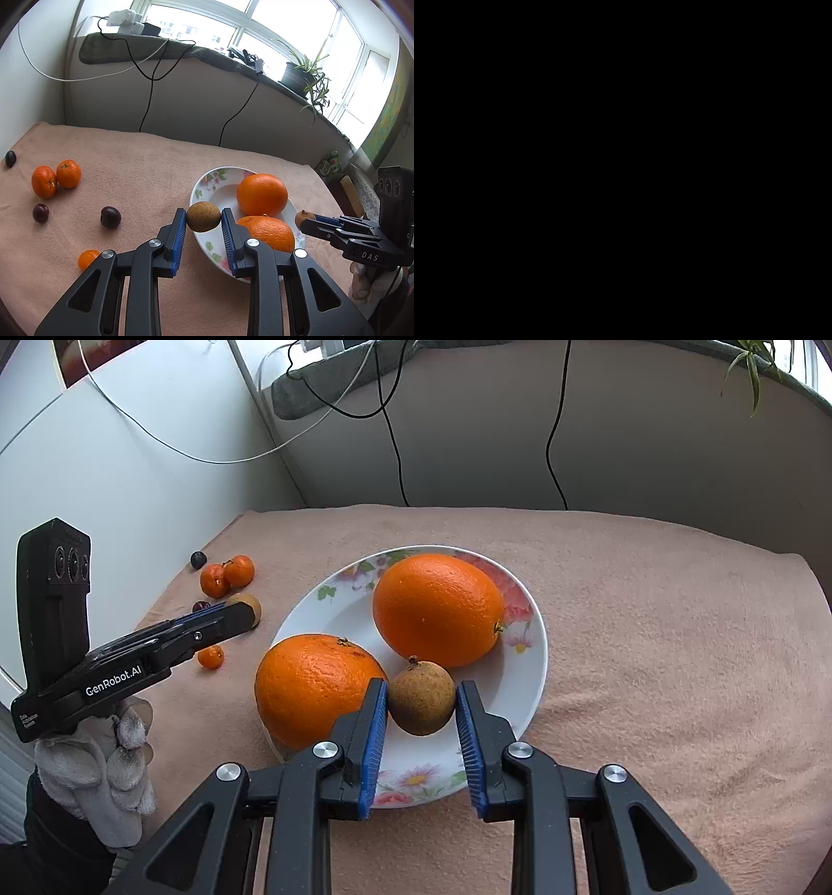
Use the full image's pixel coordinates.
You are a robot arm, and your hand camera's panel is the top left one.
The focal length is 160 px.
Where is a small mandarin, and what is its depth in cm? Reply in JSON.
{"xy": [88, 258], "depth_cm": 9.8}
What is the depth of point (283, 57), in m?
0.965
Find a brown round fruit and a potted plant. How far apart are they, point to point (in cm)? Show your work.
Brown round fruit: pixel (203, 216), depth ~ 11.1 cm
Potted plant: pixel (305, 75), depth ~ 39.3 cm
Offset across the image ~ 50.9 cm
Depth offset = 39.3 - 11.1 = 28.2 cm
Straight-line distance = sqrt(offset across the image**2 + depth offset**2) = sqrt(50.9**2 + 28.2**2) = 58.2 cm
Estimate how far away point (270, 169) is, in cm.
35.5
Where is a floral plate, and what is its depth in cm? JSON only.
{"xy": [204, 188], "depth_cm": 20.4}
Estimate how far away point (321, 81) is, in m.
0.394
